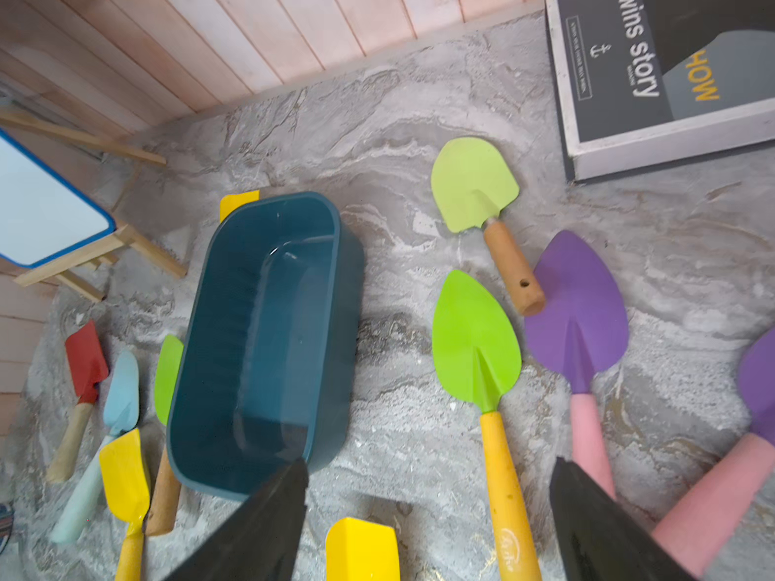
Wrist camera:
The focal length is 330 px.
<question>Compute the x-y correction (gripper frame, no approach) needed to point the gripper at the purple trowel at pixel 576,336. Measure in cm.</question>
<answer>10.9 centimetres to the right; 5.4 centimetres down.</answer>
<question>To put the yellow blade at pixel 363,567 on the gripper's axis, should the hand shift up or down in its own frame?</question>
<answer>Down.</answer>
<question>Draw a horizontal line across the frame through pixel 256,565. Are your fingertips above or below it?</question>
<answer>Above.</answer>
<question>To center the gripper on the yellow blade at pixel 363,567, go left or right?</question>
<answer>Left.</answer>
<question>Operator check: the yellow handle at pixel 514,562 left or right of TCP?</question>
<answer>Right.</answer>
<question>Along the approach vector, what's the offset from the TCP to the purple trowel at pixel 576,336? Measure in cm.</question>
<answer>14.9 centimetres.</answer>
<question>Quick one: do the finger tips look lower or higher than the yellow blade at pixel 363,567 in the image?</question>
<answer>Higher.</answer>
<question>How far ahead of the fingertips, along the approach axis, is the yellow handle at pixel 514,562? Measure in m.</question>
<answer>0.051 metres.</answer>
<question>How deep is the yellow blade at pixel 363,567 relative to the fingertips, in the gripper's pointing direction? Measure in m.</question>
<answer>0.081 metres.</answer>
